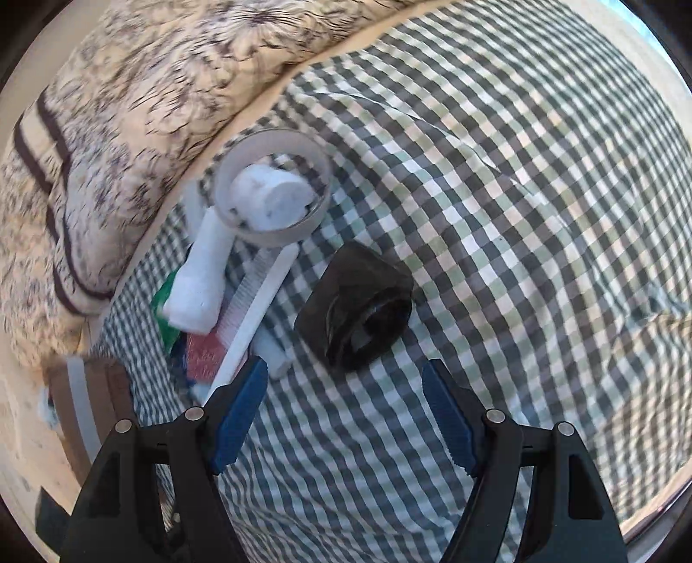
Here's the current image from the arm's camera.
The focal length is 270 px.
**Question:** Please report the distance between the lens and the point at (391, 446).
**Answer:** 6.9 in

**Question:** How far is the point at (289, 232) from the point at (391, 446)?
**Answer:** 6.8 in

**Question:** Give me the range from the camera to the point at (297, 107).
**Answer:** 7.0 in

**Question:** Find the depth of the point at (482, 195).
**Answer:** 5.8 in

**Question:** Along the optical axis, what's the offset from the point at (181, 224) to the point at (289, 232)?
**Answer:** -2.4 in

